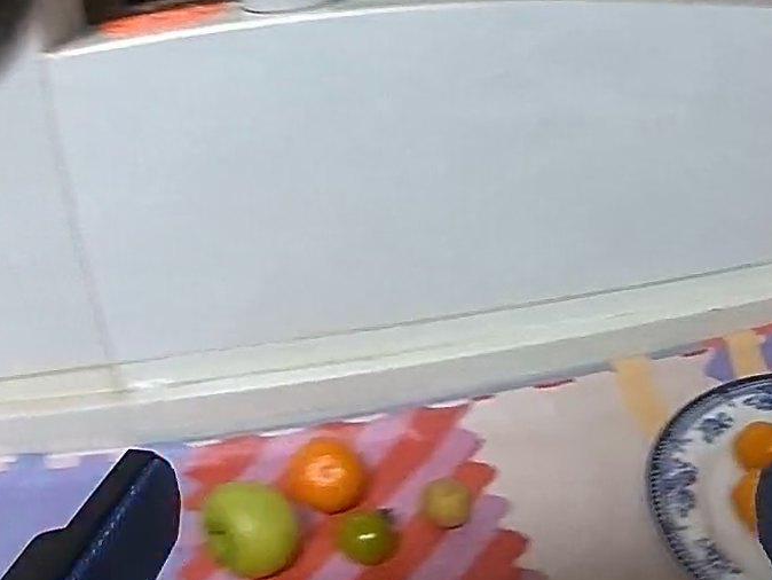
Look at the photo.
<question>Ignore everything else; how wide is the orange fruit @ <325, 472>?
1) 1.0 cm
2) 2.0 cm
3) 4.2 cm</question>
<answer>3)</answer>
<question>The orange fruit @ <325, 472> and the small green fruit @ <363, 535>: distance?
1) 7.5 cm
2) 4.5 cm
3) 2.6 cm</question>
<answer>2)</answer>
